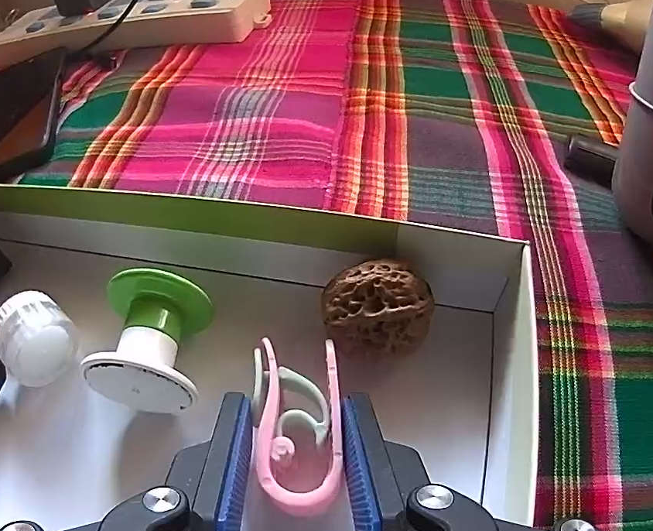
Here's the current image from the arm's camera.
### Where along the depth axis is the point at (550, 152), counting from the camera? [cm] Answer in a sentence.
Its depth is about 21.3 centimeters.

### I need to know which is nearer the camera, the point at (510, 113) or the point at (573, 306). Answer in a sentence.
The point at (573, 306) is nearer.

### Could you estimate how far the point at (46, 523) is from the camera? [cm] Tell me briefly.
About 10.8 centimeters from the camera.

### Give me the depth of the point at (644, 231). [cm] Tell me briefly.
16.3 centimeters, roughly.

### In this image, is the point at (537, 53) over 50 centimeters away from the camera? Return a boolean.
false

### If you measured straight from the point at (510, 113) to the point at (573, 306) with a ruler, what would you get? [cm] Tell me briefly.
About 12.5 centimeters apart.

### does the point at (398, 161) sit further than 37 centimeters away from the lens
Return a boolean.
false

